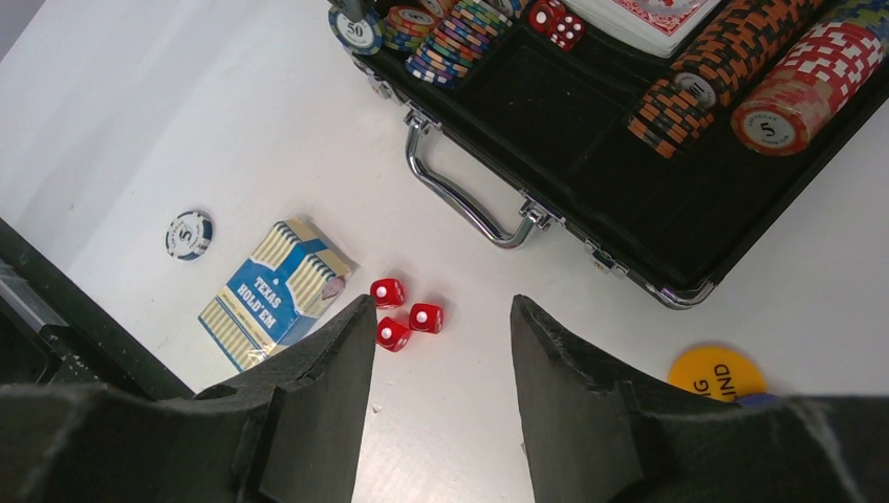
Prompt: What's the distance to the briefcase handle located at [507, 240] from the camera position? (in millimeters)
Response: 286

Prompt: How far laterally do the gripper fingers have to travel to be aligned with the briefcase handle located at [507, 240]? (in millimeters) Use signs: + is left.
Response: -39

